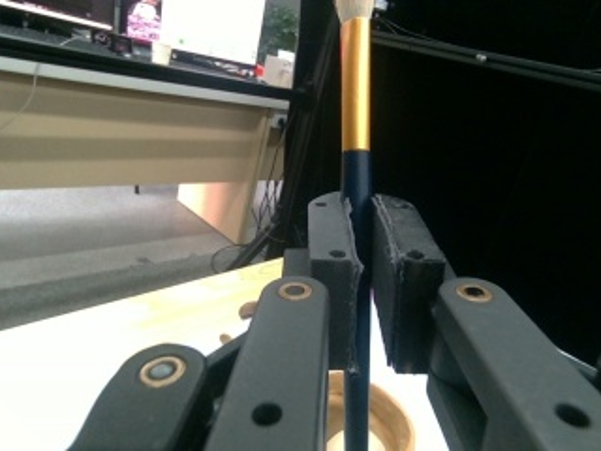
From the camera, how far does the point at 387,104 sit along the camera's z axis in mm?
1350

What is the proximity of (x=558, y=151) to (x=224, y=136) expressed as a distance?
3.931ft

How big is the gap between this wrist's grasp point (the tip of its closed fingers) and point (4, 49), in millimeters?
1007

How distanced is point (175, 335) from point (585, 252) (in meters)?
1.002

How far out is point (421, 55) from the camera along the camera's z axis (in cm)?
123.1

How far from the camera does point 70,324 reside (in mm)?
351

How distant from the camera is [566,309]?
997 mm

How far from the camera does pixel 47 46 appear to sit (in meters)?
0.883

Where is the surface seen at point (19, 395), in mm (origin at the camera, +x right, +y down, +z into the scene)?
(-175, 106, 259)

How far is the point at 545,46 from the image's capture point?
1011mm

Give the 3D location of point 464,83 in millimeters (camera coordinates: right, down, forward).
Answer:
(471, -407, 1146)

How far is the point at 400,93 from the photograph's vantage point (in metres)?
1.308

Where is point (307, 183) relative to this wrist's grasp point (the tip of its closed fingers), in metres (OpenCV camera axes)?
(0.011, -0.157, 1.389)

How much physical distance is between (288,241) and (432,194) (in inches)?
23.51

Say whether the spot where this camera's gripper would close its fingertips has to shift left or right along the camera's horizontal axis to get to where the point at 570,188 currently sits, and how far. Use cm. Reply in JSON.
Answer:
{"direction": "right", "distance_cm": 65.3}

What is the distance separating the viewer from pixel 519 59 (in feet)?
3.315

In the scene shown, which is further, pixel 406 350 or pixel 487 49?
pixel 487 49

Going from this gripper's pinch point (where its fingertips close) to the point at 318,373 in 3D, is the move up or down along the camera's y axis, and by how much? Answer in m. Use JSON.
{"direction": "down", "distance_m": 0.018}

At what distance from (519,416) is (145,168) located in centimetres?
161.1

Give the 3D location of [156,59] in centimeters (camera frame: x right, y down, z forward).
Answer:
(-60.2, -69.9, 173.4)

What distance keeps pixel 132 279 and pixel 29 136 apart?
0.616m

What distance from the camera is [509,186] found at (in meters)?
1.082

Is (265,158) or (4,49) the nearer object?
(4,49)

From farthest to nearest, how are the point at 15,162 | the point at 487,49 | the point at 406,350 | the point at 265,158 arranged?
1. the point at 265,158
2. the point at 15,162
3. the point at 487,49
4. the point at 406,350

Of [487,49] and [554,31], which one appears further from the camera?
[487,49]

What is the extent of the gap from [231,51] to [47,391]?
6.249 ft

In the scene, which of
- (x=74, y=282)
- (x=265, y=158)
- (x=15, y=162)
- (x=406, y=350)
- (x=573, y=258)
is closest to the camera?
(x=406, y=350)
